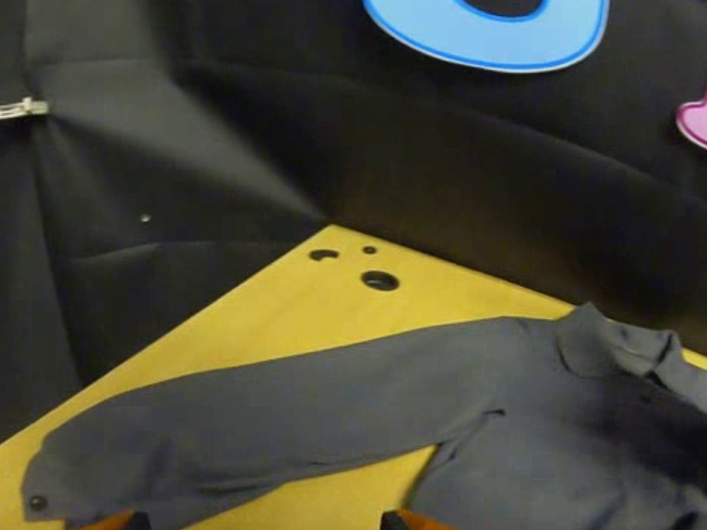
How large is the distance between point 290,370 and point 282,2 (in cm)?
55.1

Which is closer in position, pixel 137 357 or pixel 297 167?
pixel 137 357

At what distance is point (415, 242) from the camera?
759 mm

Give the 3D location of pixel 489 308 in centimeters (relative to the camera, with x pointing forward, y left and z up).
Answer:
(64.6, -19.2, -6.4)

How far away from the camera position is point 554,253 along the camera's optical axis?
0.653 metres

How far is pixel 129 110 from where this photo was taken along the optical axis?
66.0cm

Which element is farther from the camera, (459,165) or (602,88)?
(459,165)

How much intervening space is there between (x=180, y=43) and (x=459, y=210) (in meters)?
0.529

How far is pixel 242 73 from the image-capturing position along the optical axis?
66.3 centimetres

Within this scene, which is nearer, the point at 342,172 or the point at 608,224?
the point at 608,224

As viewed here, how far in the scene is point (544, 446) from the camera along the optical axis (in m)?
0.399

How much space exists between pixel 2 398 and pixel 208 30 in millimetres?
785

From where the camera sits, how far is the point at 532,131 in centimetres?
55.4

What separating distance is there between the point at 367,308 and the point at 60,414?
0.385m

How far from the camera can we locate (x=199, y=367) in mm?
442

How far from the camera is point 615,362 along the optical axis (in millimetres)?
554

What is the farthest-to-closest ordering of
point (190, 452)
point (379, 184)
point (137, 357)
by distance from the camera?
1. point (379, 184)
2. point (137, 357)
3. point (190, 452)

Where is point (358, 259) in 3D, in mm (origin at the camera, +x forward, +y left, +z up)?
(726, -9, 11)

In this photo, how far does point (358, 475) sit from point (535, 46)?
546 millimetres

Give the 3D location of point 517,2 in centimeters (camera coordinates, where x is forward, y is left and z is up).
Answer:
(45.6, -20.7, 35.1)

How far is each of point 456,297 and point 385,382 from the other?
0.241 m

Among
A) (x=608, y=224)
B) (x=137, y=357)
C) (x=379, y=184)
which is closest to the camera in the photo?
(x=137, y=357)

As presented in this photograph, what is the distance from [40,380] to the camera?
69.3cm
